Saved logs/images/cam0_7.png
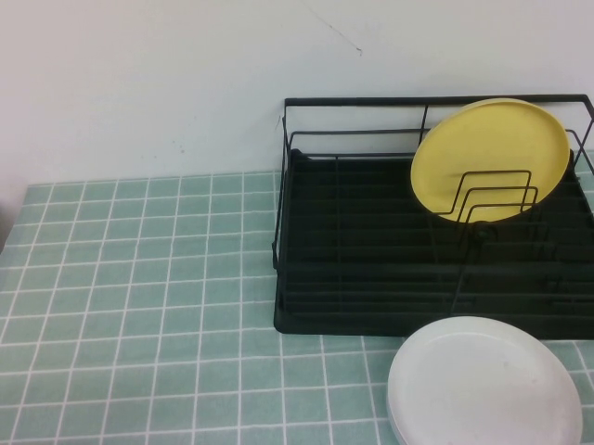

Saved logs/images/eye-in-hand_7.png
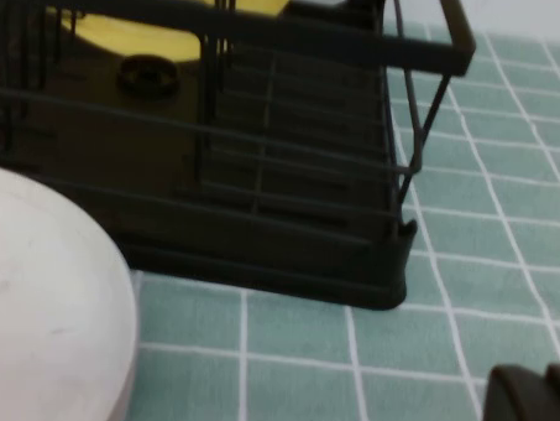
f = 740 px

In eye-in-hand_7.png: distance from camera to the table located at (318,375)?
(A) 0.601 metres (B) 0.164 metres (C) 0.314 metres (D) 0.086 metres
C
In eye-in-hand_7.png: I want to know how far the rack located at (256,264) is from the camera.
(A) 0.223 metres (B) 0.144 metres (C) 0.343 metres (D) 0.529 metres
C
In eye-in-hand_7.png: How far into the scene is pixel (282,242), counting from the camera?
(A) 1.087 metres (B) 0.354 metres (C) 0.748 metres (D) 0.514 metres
B
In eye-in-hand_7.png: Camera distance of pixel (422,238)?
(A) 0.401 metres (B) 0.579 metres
A
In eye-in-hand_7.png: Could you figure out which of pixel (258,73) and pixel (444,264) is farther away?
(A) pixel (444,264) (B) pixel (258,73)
B
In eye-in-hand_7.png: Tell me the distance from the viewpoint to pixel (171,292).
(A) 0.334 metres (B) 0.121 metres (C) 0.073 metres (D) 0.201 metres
A
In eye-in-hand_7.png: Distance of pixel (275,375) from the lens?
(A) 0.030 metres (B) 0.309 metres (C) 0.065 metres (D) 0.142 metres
B
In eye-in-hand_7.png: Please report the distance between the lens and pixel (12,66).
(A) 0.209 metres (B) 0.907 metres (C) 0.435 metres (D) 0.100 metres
C
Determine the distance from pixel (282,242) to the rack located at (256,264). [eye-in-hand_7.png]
0.019 metres.
